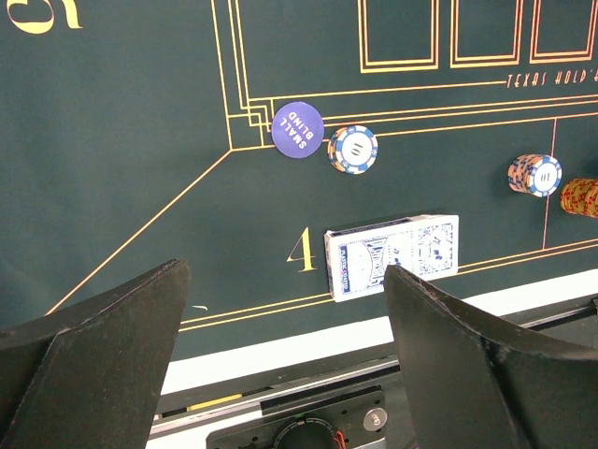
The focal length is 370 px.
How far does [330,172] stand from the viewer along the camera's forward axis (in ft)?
1.122

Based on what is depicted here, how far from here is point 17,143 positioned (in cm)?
27.5

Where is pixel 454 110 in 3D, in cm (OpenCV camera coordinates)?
(15.5, -11.5, 35.8)

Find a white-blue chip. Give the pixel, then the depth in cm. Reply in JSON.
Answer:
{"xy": [352, 149], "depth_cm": 32.5}

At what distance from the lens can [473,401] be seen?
75 mm

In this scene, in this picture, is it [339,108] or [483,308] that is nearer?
[339,108]

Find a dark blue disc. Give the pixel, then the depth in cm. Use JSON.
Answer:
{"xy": [297, 129], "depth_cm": 32.2}

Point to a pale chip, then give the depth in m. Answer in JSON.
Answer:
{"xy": [534, 175], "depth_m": 0.364}

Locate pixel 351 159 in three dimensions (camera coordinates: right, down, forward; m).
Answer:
(0.049, -0.061, 0.327)

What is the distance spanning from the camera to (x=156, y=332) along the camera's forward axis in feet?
0.388

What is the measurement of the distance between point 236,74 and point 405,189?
0.627ft

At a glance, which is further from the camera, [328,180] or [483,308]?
[483,308]

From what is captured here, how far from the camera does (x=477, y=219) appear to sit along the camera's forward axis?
15.61 inches

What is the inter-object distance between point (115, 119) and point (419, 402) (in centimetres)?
28.9

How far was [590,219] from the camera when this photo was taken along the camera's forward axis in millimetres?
438

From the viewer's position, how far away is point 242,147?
0.317 meters

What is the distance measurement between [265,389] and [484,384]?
35.8 cm

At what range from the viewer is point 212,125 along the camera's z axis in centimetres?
30.7

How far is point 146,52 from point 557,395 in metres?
0.319

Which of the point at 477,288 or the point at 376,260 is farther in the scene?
the point at 477,288
